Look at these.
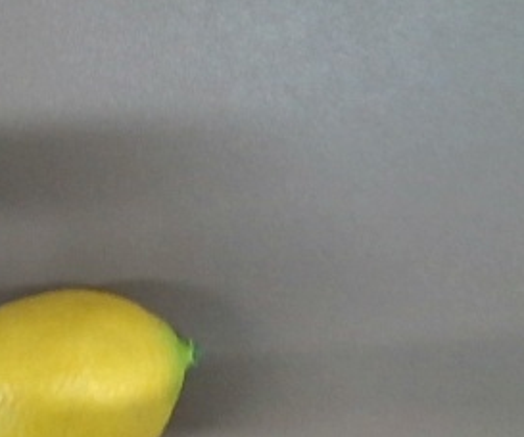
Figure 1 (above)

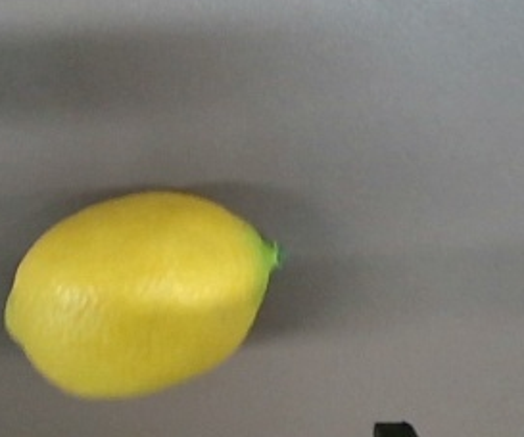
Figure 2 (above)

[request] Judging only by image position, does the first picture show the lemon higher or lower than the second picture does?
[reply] lower
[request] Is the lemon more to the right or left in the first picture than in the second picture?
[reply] left
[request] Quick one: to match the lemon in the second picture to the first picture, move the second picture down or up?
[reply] down
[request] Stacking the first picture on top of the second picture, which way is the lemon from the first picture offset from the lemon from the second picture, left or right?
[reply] left
